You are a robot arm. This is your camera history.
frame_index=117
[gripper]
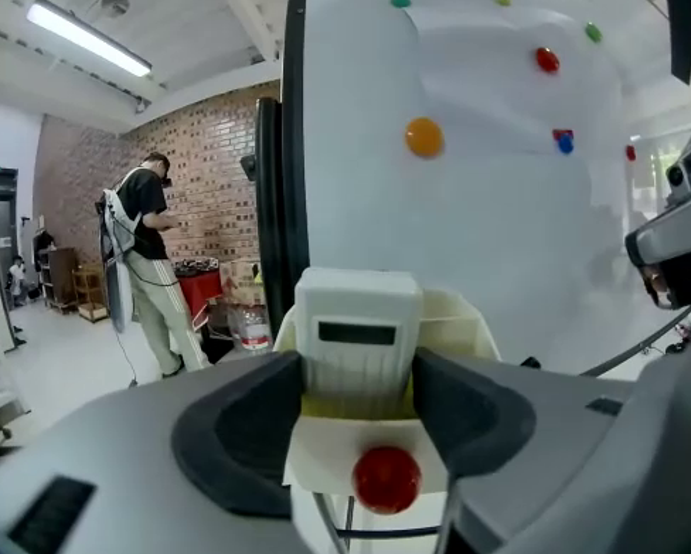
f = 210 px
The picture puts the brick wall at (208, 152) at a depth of 1.7 m.
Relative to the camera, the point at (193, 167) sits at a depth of 1.8 m.
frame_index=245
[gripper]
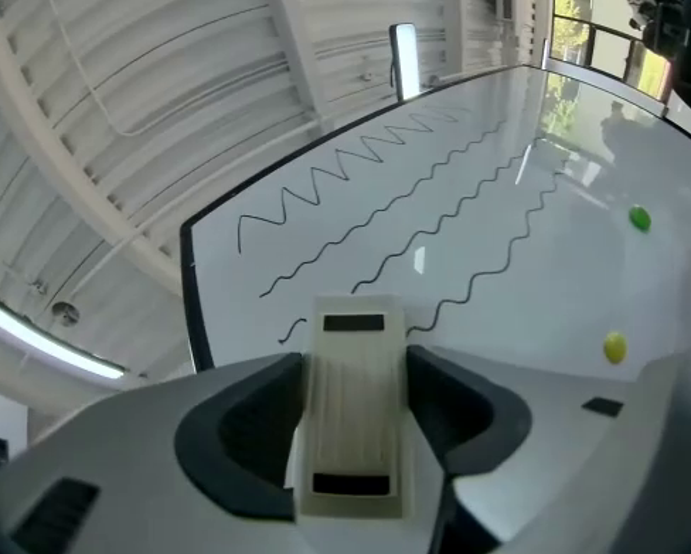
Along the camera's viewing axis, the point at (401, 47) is 0.8 m out.
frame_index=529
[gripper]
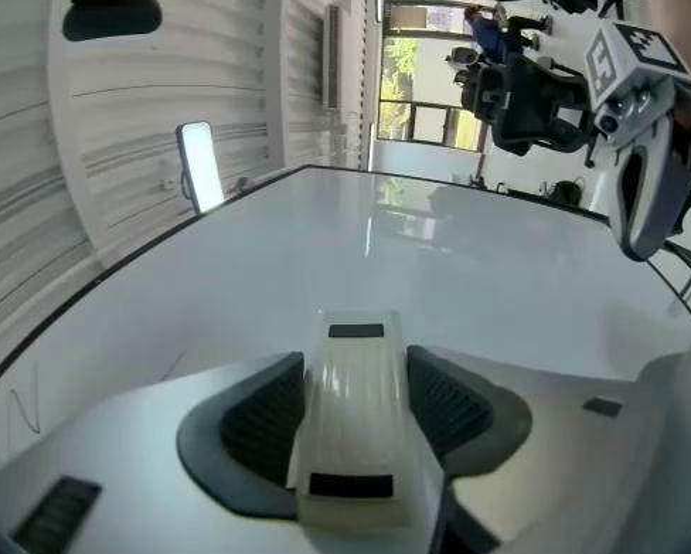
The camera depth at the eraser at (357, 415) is 0.1 m.
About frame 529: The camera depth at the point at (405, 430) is 0.1 m.
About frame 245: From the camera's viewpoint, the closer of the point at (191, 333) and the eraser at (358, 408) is the eraser at (358, 408).
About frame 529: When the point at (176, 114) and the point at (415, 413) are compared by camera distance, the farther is the point at (176, 114).
